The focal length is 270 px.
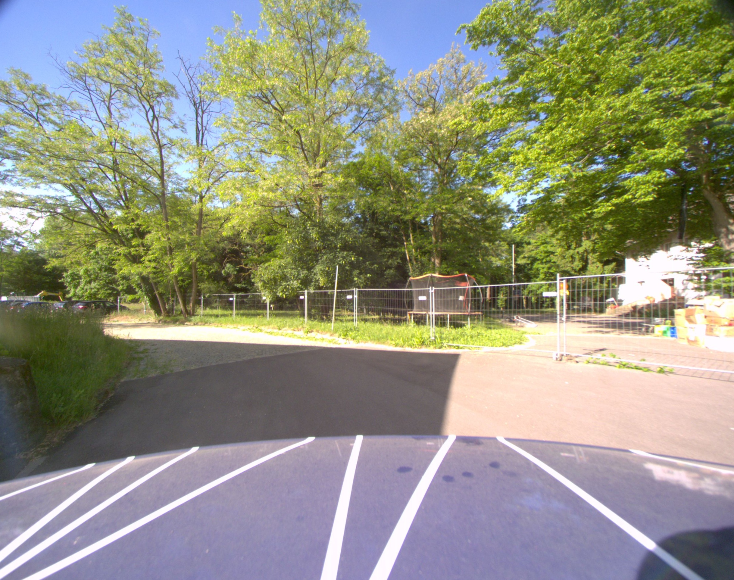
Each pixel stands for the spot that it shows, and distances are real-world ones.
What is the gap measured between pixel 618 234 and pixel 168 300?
28.5 m

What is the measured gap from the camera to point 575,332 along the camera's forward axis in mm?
15794

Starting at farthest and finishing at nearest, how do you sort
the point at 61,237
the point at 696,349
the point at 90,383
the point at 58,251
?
1. the point at 58,251
2. the point at 61,237
3. the point at 696,349
4. the point at 90,383

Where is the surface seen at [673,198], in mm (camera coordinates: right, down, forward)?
(11952, -3536, 11168)

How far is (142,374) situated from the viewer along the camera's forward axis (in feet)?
20.1

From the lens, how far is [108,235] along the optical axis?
18633 mm

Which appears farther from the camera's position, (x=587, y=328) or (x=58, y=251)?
(x=58, y=251)

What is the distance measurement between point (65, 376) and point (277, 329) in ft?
31.3

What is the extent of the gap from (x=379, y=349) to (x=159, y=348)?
7.79 metres

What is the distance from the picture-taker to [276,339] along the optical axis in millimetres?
11637

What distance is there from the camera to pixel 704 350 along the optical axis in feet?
28.9

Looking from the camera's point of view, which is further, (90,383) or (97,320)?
(97,320)

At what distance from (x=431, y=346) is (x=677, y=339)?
904 centimetres

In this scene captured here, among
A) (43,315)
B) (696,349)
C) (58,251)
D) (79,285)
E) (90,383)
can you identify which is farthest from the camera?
(79,285)

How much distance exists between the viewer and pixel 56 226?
19846 millimetres

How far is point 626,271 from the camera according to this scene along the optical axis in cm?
3415

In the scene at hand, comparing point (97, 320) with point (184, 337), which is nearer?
point (97, 320)

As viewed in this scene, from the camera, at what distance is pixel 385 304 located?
15403 millimetres

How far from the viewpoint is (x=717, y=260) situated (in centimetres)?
1027

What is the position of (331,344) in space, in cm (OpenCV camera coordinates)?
(-139, 207, 1030)

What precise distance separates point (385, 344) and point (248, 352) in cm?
455

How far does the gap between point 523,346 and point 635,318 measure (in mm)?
22469

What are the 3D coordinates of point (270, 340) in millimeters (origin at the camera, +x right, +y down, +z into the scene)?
(-4021, 2096, 11163)
